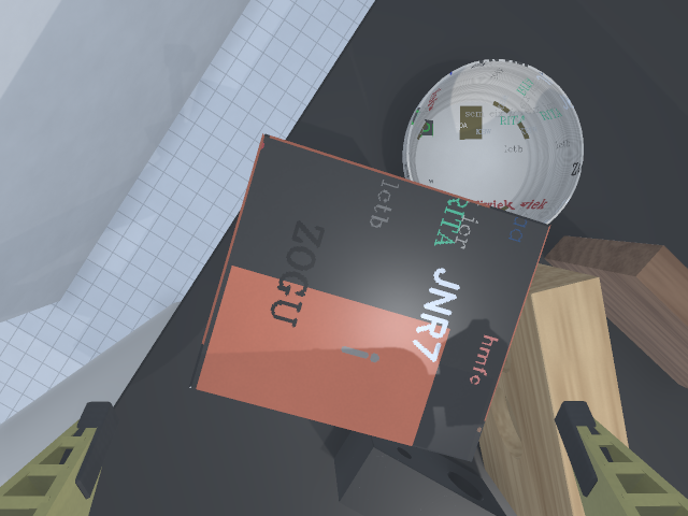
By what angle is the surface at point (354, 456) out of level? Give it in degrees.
90

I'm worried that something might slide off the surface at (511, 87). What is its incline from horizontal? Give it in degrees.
69

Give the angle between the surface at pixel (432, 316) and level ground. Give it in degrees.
0

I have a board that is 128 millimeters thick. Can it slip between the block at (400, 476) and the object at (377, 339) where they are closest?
No

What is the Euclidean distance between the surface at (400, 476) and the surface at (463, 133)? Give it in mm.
242

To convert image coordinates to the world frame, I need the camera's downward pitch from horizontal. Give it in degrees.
83

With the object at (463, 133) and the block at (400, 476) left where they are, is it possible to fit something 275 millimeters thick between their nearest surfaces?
No

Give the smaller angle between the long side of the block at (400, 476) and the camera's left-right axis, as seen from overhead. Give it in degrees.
32

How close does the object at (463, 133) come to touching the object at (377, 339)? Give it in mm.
6

